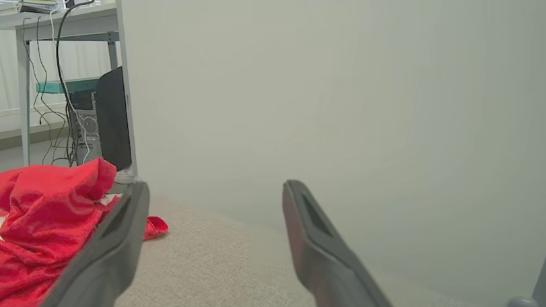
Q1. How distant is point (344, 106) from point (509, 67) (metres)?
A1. approximately 0.234 m

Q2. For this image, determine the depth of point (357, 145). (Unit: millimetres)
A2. approximately 642 mm

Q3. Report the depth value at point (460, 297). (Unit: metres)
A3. approximately 0.630 m

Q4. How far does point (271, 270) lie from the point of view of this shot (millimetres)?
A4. approximately 388 mm

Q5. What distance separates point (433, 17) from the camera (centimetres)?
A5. approximately 53.9 cm

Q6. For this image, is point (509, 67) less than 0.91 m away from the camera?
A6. yes

